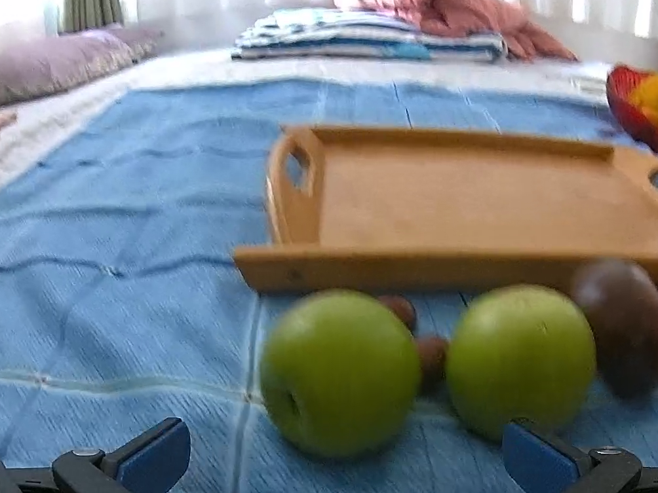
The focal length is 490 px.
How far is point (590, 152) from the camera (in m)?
0.456
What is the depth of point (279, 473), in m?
0.166
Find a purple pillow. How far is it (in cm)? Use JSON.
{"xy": [62, 63], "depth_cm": 102.9}
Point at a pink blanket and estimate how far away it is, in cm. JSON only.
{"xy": [441, 6], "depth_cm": 107.2}
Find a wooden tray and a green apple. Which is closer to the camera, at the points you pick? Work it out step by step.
Wooden tray: pixel (386, 207), depth ≈ 33.8 cm
Green apple: pixel (339, 358), depth ≈ 15.4 cm
Depths: 15.4 < 33.8
Closer: green apple
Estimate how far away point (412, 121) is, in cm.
54.2
